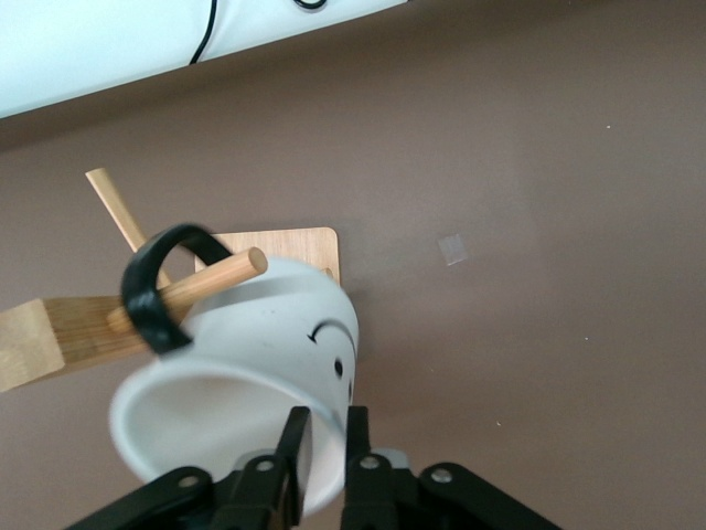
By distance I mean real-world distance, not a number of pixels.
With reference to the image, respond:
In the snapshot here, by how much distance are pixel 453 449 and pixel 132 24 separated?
2.012 feet

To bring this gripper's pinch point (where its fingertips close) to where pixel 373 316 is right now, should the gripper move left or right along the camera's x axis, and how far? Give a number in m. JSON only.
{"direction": "right", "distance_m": 0.029}

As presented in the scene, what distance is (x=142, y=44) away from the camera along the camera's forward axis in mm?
503

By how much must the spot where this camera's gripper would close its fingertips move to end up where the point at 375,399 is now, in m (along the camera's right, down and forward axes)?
(0.031, 0.080, 0.306)

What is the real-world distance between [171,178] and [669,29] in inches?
22.92

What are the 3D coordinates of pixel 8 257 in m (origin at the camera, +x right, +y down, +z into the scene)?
(-0.413, -0.014, 0.502)

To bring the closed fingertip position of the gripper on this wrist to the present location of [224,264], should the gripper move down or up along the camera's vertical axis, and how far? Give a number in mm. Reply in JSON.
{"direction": "up", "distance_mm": 64}

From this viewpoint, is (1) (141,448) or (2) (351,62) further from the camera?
(2) (351,62)

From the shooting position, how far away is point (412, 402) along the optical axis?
1.533ft

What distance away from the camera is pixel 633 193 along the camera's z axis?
0.462 meters

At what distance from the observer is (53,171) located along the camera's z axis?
1.652 ft

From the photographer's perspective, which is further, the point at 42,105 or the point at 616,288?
the point at 42,105

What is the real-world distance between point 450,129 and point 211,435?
0.406 m

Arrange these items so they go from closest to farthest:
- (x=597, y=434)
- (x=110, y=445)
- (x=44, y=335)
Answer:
(x=44, y=335) < (x=597, y=434) < (x=110, y=445)

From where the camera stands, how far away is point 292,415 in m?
0.153

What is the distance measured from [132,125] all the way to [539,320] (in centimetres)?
51.6

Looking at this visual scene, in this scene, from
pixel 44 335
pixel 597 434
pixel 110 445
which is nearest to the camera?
pixel 44 335

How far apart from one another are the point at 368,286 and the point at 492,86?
264mm

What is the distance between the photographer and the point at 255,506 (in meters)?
0.093

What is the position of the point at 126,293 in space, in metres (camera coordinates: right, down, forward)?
(-0.080, 0.008, 0.147)

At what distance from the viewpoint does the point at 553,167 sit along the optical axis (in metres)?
0.469

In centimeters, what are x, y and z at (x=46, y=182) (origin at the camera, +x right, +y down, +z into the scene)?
(-36.8, -10.4, 50.3)

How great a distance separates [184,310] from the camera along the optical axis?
158 mm

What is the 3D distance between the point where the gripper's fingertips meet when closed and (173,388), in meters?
0.070

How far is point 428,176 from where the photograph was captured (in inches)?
18.75

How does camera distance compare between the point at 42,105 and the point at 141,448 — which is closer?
the point at 141,448

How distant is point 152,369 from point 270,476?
0.226ft
